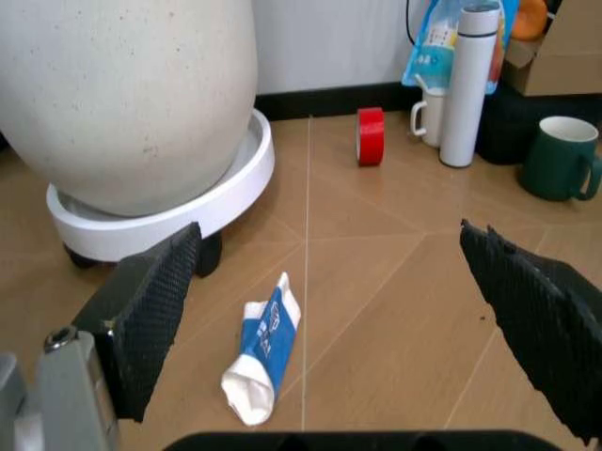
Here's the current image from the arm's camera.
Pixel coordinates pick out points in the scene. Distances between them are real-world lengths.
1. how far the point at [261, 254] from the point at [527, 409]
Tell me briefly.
Roughly 38.5 centimetres.
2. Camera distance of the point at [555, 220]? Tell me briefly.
Approximately 50.8 centimetres.
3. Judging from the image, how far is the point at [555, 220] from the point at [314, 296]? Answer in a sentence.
They're about 42.3 centimetres apart.
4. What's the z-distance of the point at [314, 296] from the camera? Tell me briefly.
Maybe 45.0 centimetres.
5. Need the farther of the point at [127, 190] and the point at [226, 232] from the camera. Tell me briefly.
The point at [226, 232], by depth.
